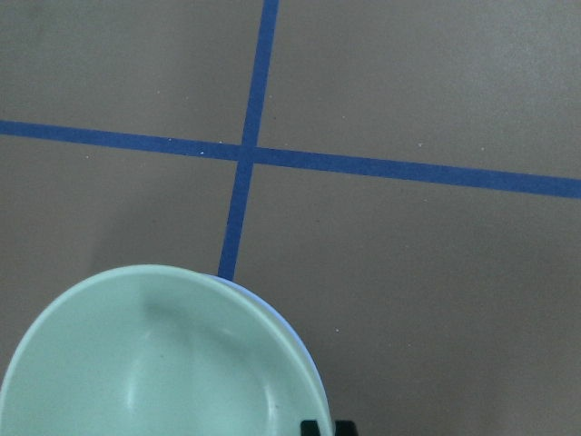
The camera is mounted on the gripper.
<question>Checking: how far is the green bowl at (x=154, y=362) from my camera right now? Answer in a sentence.</question>
<answer>I'd say 0.208 m.</answer>
<question>closer to camera: the spot at pixel (x=2, y=242) or the spot at pixel (x=208, y=420)? Answer in a sentence.</question>
<answer>Pretty sure it's the spot at pixel (x=208, y=420).</answer>
<question>Am I right that the spot at pixel (x=396, y=328) is closer to the camera than the spot at pixel (x=26, y=272), or not?</question>
<answer>Yes</answer>
<question>Find the real distance, not the image one, between the spot at pixel (x=2, y=242) and the green bowl at (x=154, y=362). Answer in a sentence.</question>
<answer>It's about 0.151 m.</answer>
<question>quick check: the spot at pixel (x=202, y=265) or the spot at pixel (x=250, y=331) closer to cam? Answer in a sentence.</question>
<answer>That would be the spot at pixel (x=250, y=331).</answer>
<question>How far apart are the spot at pixel (x=208, y=420) and the spot at pixel (x=115, y=70) in real space, point to point? Tell me briefly.</question>
<answer>Straight line: 0.222 m.</answer>
<question>how far the spot at pixel (x=250, y=331) from the spot at pixel (x=396, y=328)
Tell me briefly.</question>
<answer>Best guess: 0.079 m.</answer>
<question>Quick sanity check: the spot at pixel (x=115, y=70) more than 0.1 m out from the camera?</question>
<answer>Yes</answer>
